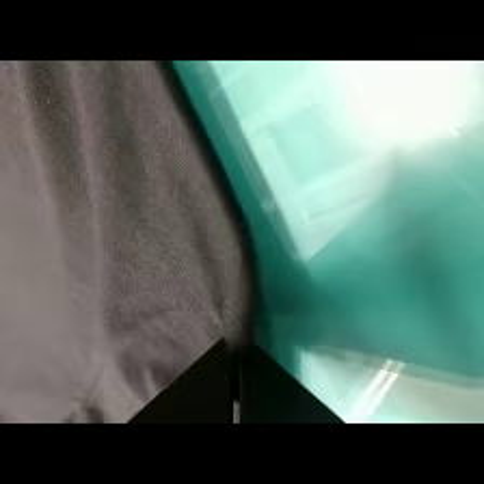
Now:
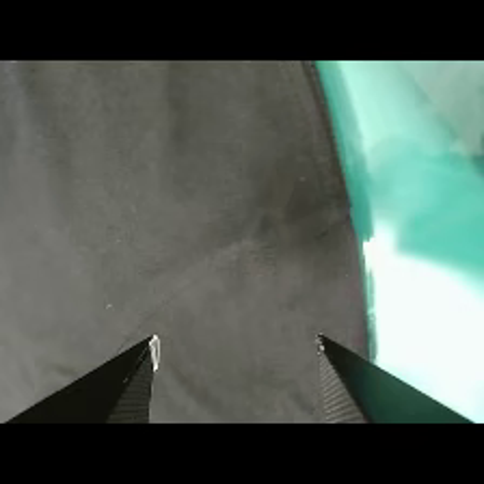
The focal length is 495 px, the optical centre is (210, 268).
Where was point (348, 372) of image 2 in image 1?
on the gripper
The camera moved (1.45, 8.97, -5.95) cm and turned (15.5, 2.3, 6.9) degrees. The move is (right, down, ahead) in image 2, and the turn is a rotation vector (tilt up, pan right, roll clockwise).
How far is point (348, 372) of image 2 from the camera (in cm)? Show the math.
Match in image 1: it moves with the camera, so can't triangulate
Depth ~ 13.3 cm
